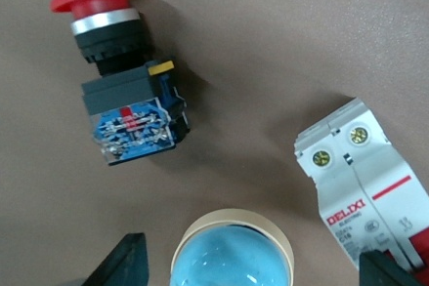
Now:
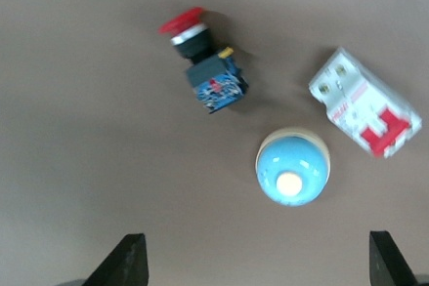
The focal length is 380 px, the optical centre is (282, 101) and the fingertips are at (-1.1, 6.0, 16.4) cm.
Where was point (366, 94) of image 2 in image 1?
[402, 193]
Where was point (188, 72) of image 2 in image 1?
[87, 87]
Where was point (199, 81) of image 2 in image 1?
[104, 106]
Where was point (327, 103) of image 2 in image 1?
[320, 185]
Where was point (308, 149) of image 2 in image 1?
[266, 254]
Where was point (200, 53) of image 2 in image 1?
[117, 58]
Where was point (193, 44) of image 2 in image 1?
[108, 40]
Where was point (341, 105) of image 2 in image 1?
[351, 202]
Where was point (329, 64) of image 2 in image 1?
[339, 120]
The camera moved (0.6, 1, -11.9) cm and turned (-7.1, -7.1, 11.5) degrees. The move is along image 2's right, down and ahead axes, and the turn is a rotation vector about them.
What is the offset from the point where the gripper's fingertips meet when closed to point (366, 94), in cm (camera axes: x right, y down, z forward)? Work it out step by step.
Match in image 1: (402, 193)
Lens distortion: small
Without the rotation = (402, 193) rotated by (7.1, 7.1, -11.5) degrees = (465, 117)
Parallax in x = 465 − 366 = 99 px
Pixels from centre = 465 − 282 = 183 px
Depth = (focal length × move right − pixels from centre × move ahead) / parallax = (380 × 0.6 − 183 × (-11.9)) / 99 = (228 − (-2177.7)) / 99 = 2405.7 / 99 = 24.3 cm
Right of the camera = (x − centre x) × depth / focal length = (366 − 282) × 24.3 / 380 = 5.4 cm
Down from the camera = (y − centre y) × depth / focal length = (94 − 101) × 24.3 / 380 = -0.4 cm
From the fingertips = (right, down, depth) − fingertips = (5.4, -0.4, 24.3) − (-1.1, 6.0, 16.4) = (6.5, -6.4, 7.9) cm
Between the fingers? no
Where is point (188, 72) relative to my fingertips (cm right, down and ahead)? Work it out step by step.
Match in image 1: (87, 87)
Lens distortion: small
Without the rotation = (87, 87) rotated by (7.1, 7.1, -11.5) degrees = (139, 75)
Parallax in x = 139 − 188 = -49 px
Pixels from centre = 139 − 282 = -143 px
Depth = (focal length × move right − pixels from centre × move ahead) / parallax = (380 × 0.6 − (-143) × (-11.9)) / (-49) = (228 − 1701.7) / (-49) = -1473.7 / (-49) = 30.1 cm
Right of the camera = (x − centre x) × depth / focal length = (188 − 282) × 30.1 / 380 = -7.4 cm
Down from the camera = (y − centre y) × depth / focal length = (72 − 101) × 30.1 / 380 = -2.3 cm
From the fingertips = (right, down, depth) − fingertips = (-7.4, -2.3, 30.1) − (-1.1, 6.0, 16.4) = (-6.3, -8.3, 13.7) cm
Between the fingers? no
